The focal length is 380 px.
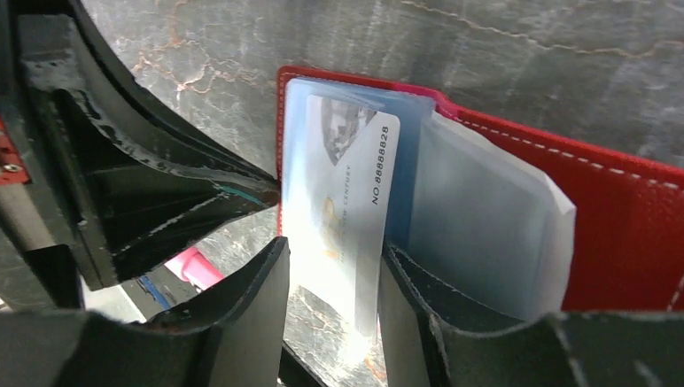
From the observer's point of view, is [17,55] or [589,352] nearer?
[589,352]

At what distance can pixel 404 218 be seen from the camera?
0.425 feet

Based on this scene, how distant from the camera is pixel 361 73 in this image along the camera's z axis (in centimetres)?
14.3

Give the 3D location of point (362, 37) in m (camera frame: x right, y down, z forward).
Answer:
(0.007, -0.056, 0.138)

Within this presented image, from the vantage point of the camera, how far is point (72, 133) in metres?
0.091

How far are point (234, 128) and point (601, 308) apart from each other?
175mm

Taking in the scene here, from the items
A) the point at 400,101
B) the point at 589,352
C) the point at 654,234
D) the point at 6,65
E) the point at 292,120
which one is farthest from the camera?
the point at 292,120

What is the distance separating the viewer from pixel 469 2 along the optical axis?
4.42 inches

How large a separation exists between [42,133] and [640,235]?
142mm

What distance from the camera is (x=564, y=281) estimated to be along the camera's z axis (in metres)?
0.095

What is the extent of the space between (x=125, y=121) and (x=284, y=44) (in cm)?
8.4

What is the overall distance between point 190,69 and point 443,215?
6.75 inches

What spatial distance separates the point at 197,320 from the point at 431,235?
7.7 centimetres

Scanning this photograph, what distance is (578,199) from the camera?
0.334 ft

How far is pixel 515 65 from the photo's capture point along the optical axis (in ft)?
0.357

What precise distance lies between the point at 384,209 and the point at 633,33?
0.081m

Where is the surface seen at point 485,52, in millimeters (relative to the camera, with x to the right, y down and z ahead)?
(42, -41, 113)

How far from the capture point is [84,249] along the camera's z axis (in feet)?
0.390

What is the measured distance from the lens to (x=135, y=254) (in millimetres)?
146

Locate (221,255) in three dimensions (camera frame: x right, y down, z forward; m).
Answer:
(-0.080, 0.041, 0.250)

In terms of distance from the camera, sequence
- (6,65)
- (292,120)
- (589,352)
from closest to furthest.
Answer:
(589,352), (6,65), (292,120)

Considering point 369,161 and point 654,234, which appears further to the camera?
point 369,161

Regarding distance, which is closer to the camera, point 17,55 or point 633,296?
point 17,55
